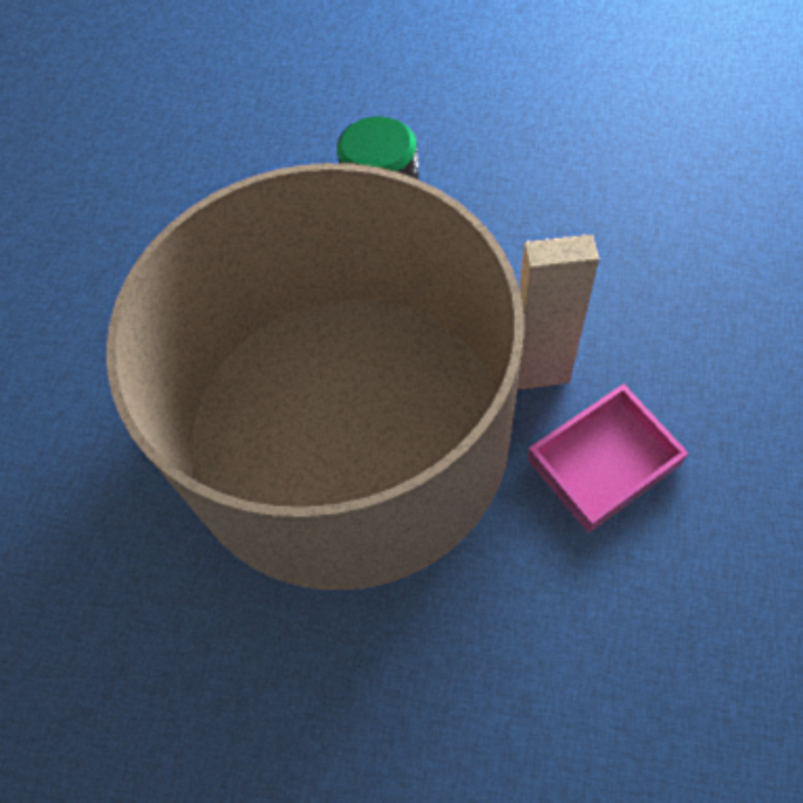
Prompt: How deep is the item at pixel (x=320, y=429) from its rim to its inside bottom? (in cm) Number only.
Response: 14.1

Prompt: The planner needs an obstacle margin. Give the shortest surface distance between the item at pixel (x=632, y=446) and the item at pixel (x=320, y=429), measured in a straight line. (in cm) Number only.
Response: 1.4

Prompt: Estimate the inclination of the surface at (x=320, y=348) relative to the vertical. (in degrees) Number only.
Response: 90

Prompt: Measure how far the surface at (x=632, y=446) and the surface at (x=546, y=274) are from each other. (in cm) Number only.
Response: 16.1

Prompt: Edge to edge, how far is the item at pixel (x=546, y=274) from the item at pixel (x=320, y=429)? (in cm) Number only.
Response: 0.9

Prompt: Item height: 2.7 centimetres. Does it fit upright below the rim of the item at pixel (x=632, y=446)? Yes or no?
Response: No

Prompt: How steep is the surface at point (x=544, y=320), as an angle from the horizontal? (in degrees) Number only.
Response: 90

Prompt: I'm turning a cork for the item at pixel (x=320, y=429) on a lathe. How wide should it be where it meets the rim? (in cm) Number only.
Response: 22.3

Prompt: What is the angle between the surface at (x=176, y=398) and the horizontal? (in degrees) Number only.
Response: 90

